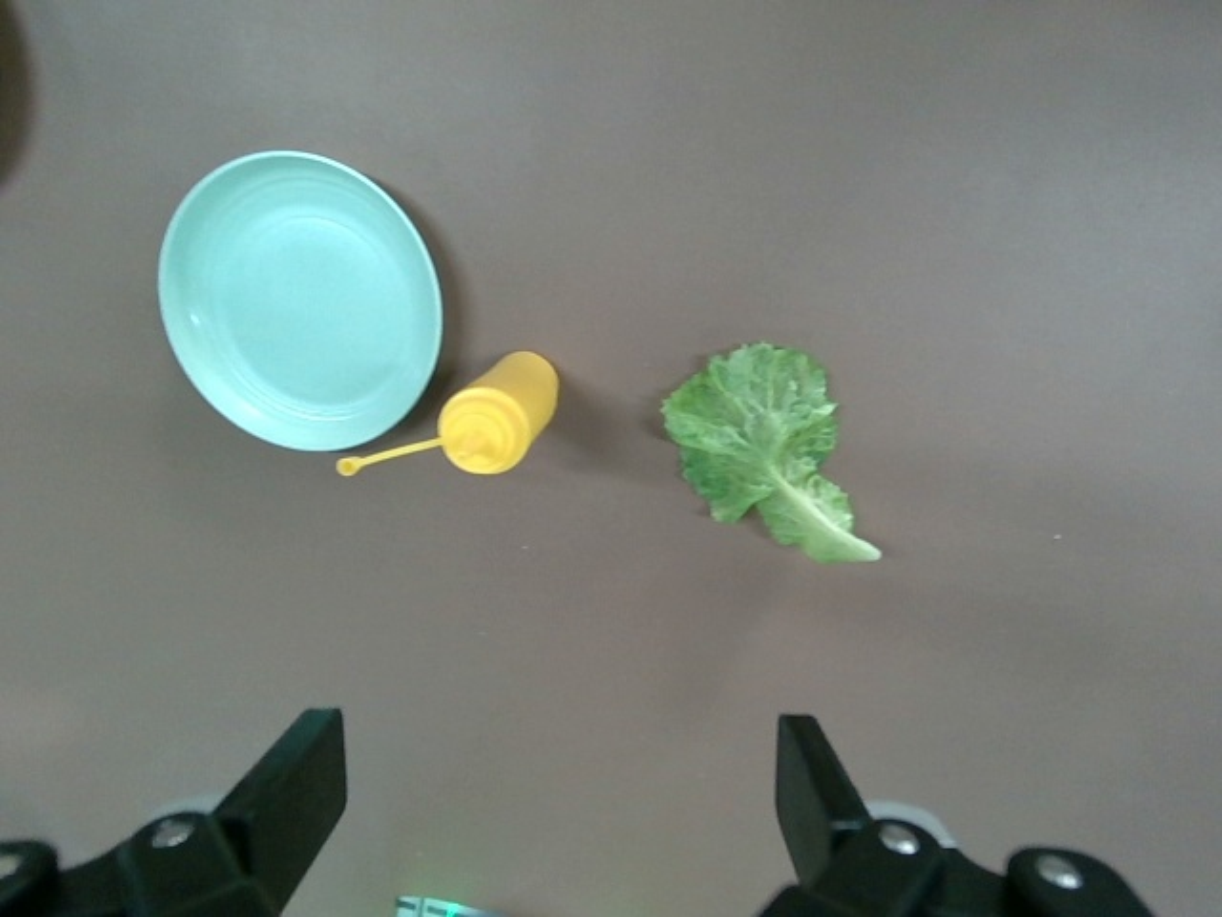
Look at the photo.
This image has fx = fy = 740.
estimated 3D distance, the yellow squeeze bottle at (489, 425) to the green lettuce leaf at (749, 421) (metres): 0.194
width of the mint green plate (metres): 0.199
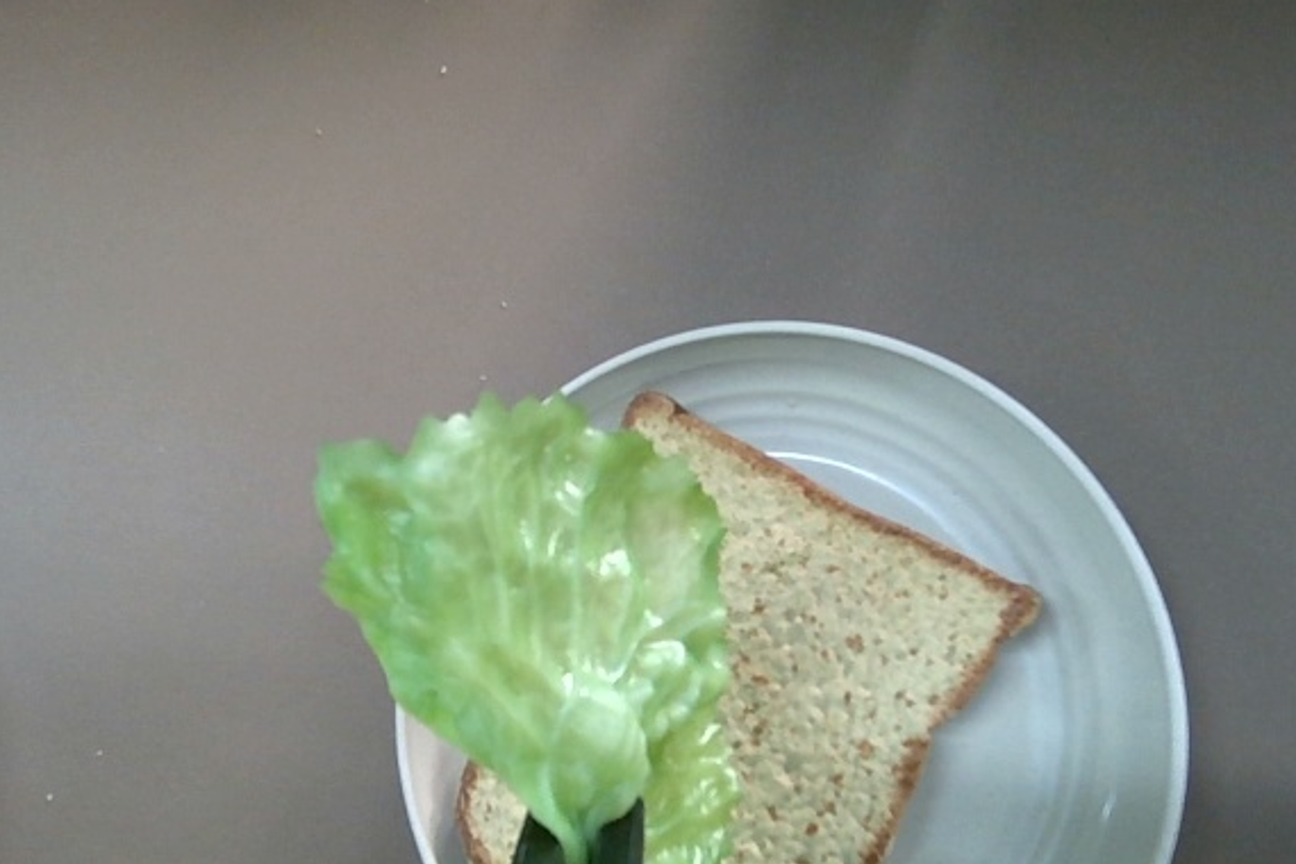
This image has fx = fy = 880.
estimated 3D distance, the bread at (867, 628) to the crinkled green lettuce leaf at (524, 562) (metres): 0.105
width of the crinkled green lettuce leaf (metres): 0.060
